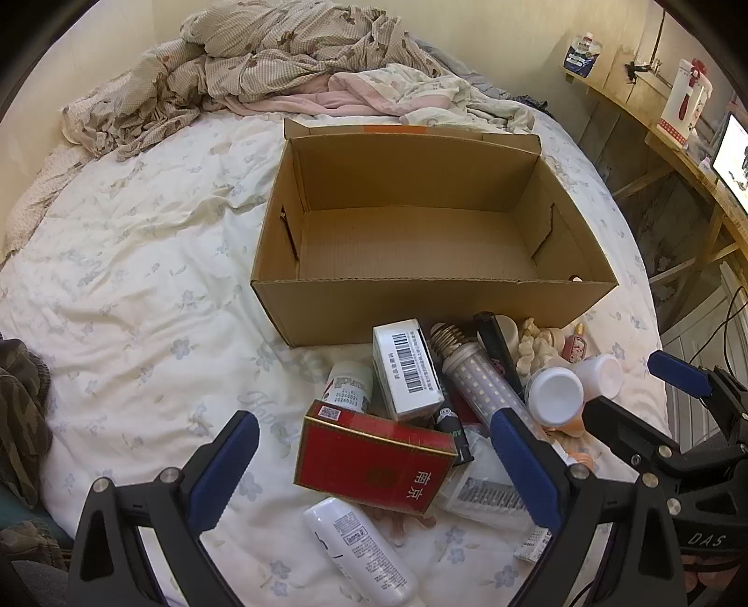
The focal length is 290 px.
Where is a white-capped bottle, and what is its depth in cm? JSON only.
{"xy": [349, 536], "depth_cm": 12.8}
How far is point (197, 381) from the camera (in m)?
0.194
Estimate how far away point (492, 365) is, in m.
0.167
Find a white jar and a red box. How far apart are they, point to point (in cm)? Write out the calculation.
White jar: pixel (349, 384), depth ≈ 17.6 cm
Red box: pixel (362, 458), depth ≈ 13.4 cm
Offset across the image ≈ 3.1 cm
Depth offset = 17.6 − 13.4 = 4.2 cm
Total distance = √(offset across the image² + depth offset²) = √(3.1² + 4.2²) = 5.2 cm
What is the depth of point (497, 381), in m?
0.161
